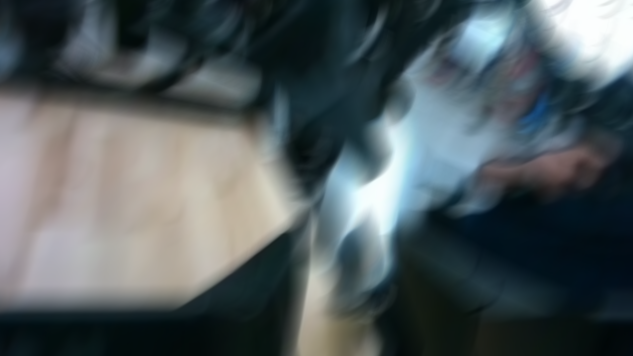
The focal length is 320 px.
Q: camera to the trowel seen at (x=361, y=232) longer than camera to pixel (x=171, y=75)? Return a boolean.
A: False
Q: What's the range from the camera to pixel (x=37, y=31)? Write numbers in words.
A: Forty-five centimetres
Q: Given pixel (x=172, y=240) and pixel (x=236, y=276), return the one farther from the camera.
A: Pixel (x=172, y=240)
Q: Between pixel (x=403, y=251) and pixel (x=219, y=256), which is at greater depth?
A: Pixel (x=219, y=256)
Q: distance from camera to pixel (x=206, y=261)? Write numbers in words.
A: Thirty-seven centimetres
